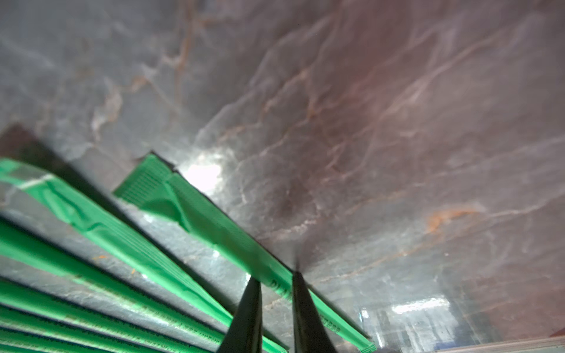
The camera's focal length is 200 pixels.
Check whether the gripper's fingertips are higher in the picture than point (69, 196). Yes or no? No
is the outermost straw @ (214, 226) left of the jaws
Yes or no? Yes
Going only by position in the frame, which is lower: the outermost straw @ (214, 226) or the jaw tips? The jaw tips
